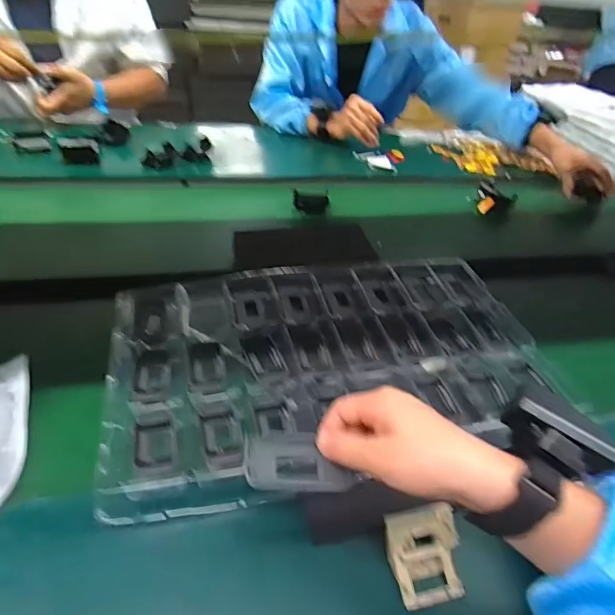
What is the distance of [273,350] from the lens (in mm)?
555

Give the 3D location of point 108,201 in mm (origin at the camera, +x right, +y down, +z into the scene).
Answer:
(-476, -252, 1103)

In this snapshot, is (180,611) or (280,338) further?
(280,338)

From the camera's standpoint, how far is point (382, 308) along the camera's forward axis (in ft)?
2.096

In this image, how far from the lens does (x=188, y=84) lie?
250.6 cm

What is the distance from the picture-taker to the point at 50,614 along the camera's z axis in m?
0.356

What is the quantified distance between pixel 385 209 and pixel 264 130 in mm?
463

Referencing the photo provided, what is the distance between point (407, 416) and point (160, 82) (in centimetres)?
128.8

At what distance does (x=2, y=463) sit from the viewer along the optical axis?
0.439m

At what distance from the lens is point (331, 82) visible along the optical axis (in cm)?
127.7

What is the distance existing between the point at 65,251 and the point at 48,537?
2.804 ft

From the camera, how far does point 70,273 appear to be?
111.9cm

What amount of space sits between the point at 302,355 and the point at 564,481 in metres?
0.323

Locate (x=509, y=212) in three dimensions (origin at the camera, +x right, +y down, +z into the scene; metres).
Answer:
(0.455, -0.214, 1.037)

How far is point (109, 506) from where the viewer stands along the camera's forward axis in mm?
403

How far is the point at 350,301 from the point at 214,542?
0.356 metres

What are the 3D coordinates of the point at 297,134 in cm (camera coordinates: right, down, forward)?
(-2.5, -45.4, 121.2)

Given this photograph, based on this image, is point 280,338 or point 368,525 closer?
point 368,525

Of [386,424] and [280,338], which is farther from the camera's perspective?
[280,338]

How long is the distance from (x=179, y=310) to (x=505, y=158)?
40.91 inches

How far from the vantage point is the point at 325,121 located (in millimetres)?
1168

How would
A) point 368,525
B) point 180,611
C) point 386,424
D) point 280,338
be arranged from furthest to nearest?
point 280,338
point 368,525
point 180,611
point 386,424

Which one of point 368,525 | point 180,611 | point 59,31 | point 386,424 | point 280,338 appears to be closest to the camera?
point 386,424
